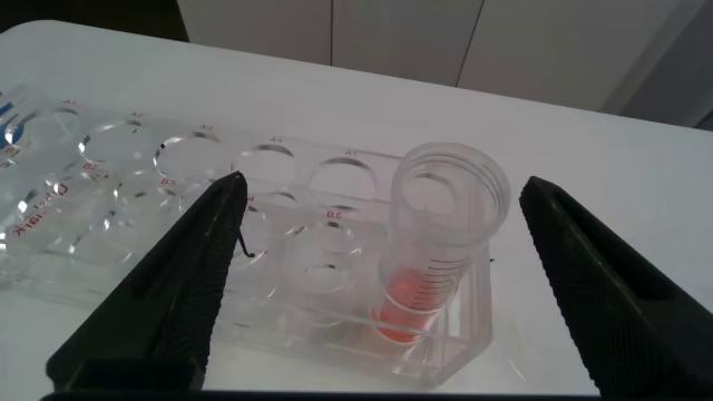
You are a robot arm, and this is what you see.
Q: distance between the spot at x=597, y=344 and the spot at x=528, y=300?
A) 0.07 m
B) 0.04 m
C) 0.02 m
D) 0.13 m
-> D
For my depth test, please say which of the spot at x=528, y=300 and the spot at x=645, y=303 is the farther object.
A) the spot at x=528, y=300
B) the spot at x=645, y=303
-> A
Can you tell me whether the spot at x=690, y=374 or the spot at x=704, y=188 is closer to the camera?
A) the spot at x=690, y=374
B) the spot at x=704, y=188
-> A
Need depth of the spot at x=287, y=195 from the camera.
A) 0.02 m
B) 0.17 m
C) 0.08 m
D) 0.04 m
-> B
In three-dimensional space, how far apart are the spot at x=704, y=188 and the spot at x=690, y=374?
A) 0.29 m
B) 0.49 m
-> A
